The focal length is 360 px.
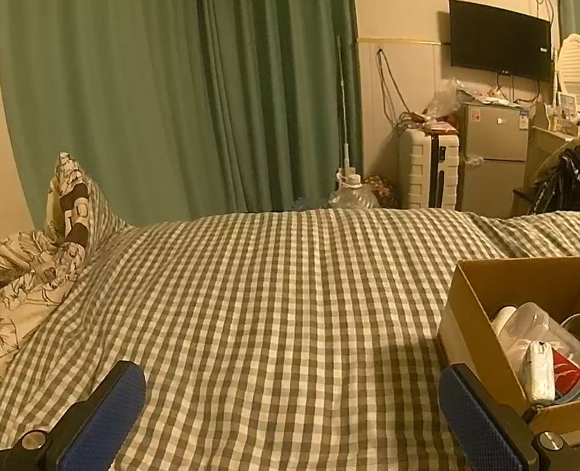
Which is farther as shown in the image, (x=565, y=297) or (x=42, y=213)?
(x=42, y=213)

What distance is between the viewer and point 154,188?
1.387 metres

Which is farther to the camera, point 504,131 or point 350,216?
point 504,131

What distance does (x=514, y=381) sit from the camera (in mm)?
204

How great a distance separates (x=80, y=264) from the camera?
1.634 ft

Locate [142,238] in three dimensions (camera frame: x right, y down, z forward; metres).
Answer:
(-0.301, 0.003, 0.687)

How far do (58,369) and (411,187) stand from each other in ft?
5.742

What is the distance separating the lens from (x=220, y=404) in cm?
33.6

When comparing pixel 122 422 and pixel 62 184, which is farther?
pixel 62 184

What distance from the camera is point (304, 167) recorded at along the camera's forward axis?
226.9cm

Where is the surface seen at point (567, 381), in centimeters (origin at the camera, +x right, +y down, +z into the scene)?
(23.7, 11.8, 21.5)

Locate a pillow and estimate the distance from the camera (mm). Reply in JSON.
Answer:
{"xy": [73, 203], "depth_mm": 537}

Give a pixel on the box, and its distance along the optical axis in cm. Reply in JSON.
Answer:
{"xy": [478, 330], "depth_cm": 26.9}

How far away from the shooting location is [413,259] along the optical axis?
1.697 feet

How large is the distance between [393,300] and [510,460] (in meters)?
0.401

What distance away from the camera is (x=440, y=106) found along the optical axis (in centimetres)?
181.6

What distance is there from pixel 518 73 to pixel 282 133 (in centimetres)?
159.0

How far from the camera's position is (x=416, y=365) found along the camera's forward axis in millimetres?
353

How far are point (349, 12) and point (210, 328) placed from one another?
2.073 m
